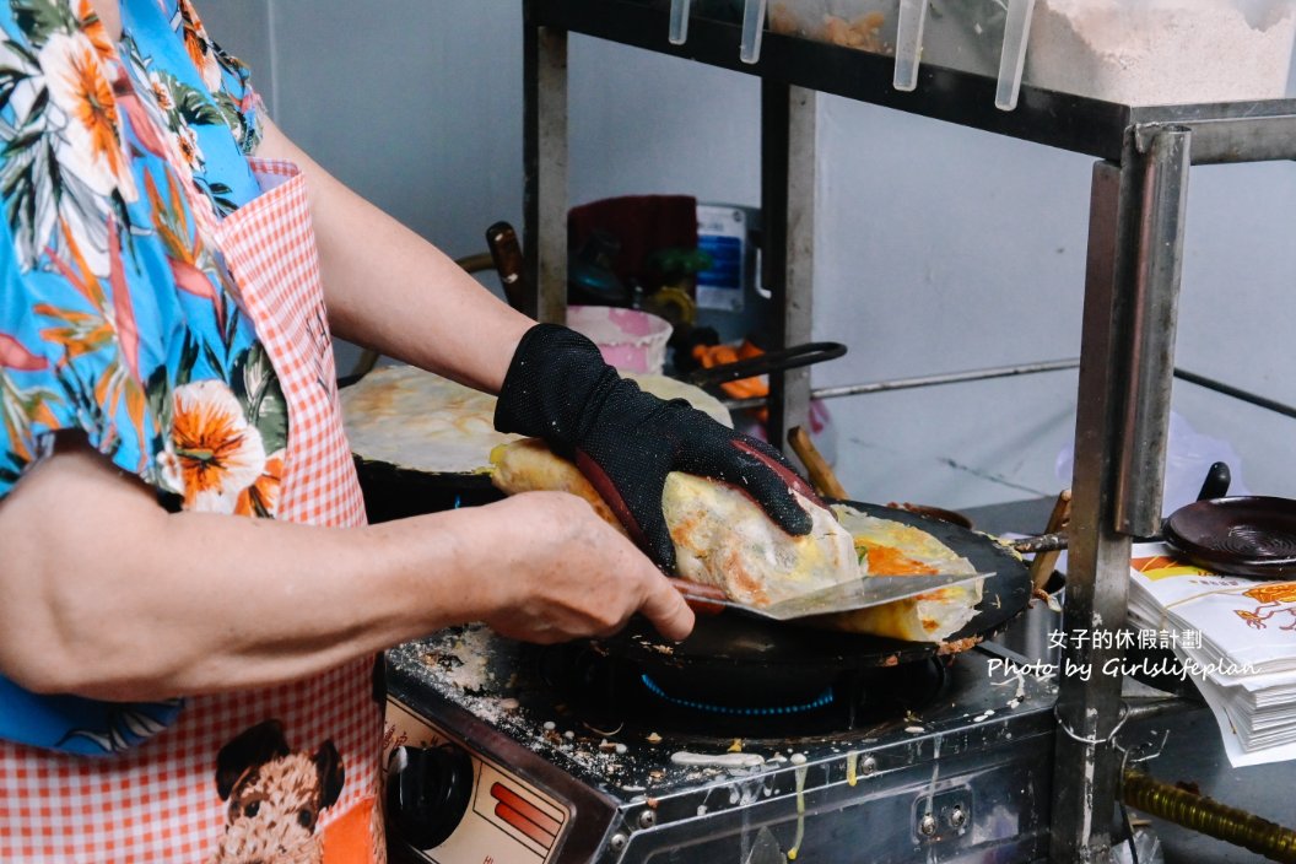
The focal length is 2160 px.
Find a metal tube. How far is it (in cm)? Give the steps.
Location: (1151, 328)
Opposite edges: (1135, 534), (1171, 125)
Span in the image = sqrt((1171 - 1135)**2 + (534 - 125)**2) = 411 px
Actual span ~ 23.4 cm
Depth = focal length * actual span / span in the image = 2160 * 23.4 / 411 = 123.0 cm
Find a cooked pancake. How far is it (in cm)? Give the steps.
Location: (771, 552)
Opposite edges: (491, 459), (973, 606)
Span in the image = sqrt((973 - 491)**2 + (606 - 459)**2) = 504 px
Actual span ~ 31.9 cm
Depth = focal length * actual span / span in the image = 2160 * 31.9 / 504 = 136.7 cm
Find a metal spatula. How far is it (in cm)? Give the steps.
Location: (829, 594)
Opposite edges: (691, 605), (992, 574)
Span in the image = sqrt((992 - 691)**2 + (605 - 574)**2) = 303 px
Actual span ~ 17.9 cm
Depth = focal length * actual span / span in the image = 2160 * 17.9 / 303 = 127.6 cm
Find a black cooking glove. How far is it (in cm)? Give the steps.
Location: (635, 438)
Opposite edges: (508, 371), (809, 529)
Span in the image = sqrt((809 - 508)**2 + (529 - 371)**2) = 340 px
Actual span ~ 21.8 cm
Depth = focal length * actual span / span in the image = 2160 * 21.8 / 340 = 138.5 cm
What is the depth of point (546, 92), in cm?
190.4
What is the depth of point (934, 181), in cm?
262.6
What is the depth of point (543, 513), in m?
1.15
